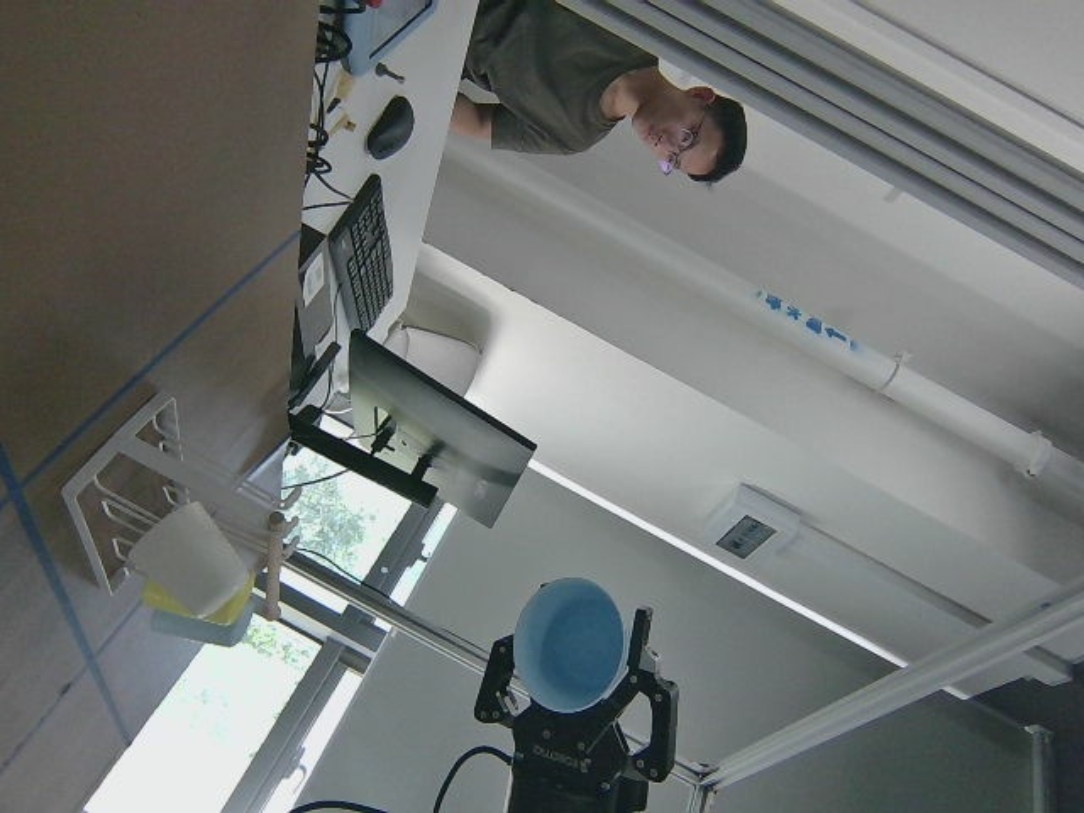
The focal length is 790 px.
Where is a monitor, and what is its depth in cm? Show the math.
Position in the image: (424, 427)
Endpoints: (349, 381), (513, 487)
Span in pixels = sqrt((513 - 349)^2 + (487 - 381)^2) = 195 px
Actual span: about 31.6 cm
Distance = focal length * actual span / span in pixels = 790 * 31.6 / 195 = 128.0 cm
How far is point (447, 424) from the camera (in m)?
1.196
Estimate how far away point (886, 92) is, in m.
0.534
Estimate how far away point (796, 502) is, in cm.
268.8
